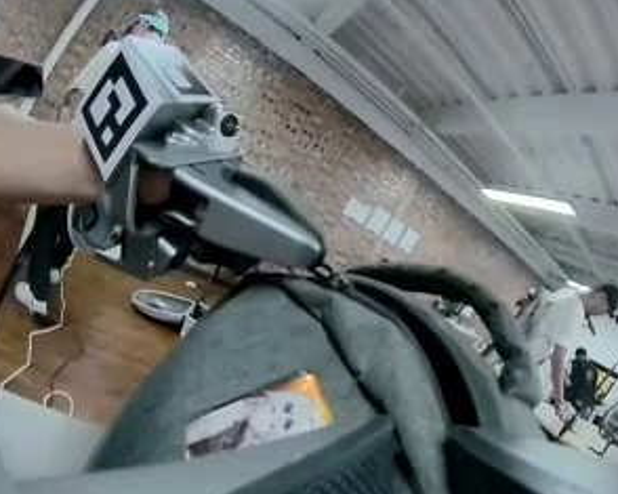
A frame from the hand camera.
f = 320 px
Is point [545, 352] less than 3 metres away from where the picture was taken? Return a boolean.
True

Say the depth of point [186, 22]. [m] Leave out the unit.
2.879

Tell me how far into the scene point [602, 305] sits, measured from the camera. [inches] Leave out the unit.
58.8

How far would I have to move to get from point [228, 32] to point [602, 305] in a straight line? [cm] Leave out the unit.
407.4

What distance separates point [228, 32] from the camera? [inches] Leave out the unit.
118.5

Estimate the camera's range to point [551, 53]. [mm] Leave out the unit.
1554

